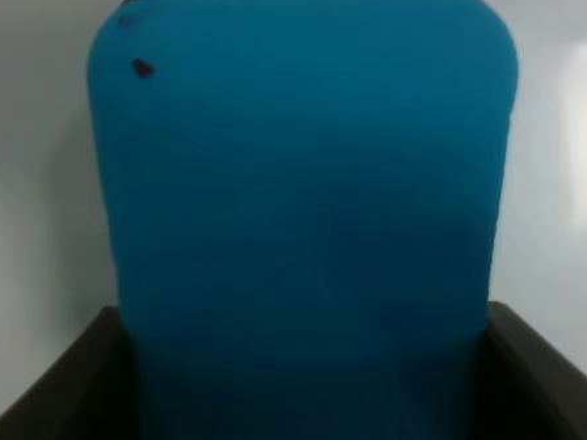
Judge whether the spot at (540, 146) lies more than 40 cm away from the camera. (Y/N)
N
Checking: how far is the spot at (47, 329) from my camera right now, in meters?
0.183
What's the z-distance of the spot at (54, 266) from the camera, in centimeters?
17.8
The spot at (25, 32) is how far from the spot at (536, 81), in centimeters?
10.7
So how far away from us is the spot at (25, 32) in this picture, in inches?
6.4
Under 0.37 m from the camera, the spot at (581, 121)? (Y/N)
Y
